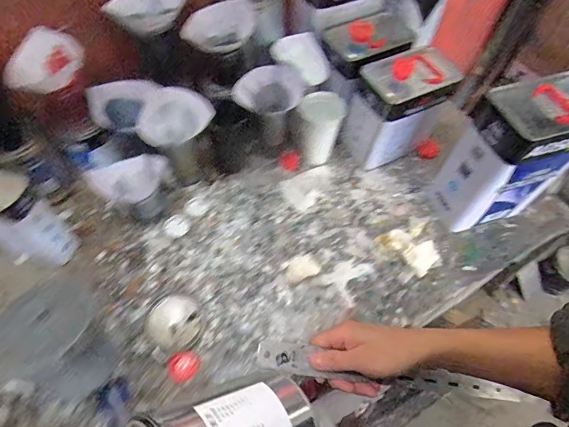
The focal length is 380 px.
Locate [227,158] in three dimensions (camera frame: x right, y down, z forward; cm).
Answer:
(-12.0, -11.5, 80.6)

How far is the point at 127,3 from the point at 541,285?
165.6cm

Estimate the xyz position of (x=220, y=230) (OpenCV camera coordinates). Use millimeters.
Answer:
(-123, 32, 724)

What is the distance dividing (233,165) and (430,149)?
43.0 cm

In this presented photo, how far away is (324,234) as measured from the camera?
2.398 ft

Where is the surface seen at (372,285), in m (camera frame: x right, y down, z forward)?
(0.158, 0.129, 0.699)

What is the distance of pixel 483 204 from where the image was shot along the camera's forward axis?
68.9 centimetres

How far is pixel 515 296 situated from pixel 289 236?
1251 millimetres

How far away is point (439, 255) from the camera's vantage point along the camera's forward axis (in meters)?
0.715

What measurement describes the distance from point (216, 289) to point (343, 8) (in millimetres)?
631

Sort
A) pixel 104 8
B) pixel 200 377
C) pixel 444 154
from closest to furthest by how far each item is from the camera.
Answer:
1. pixel 200 377
2. pixel 104 8
3. pixel 444 154

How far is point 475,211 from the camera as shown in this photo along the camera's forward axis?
709 millimetres

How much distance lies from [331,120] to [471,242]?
1.175 ft

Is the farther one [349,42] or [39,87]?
[349,42]

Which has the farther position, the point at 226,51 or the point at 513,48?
the point at 513,48

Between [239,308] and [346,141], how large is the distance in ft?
1.355

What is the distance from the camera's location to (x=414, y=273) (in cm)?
67.8

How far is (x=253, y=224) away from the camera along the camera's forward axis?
733 mm

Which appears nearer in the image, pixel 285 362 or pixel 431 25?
pixel 285 362

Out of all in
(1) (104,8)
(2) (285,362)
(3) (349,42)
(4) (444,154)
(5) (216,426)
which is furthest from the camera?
(4) (444,154)

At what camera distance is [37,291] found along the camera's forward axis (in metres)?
0.667

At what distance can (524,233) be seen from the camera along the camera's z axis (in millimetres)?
772

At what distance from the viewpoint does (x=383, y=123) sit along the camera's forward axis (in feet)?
2.435
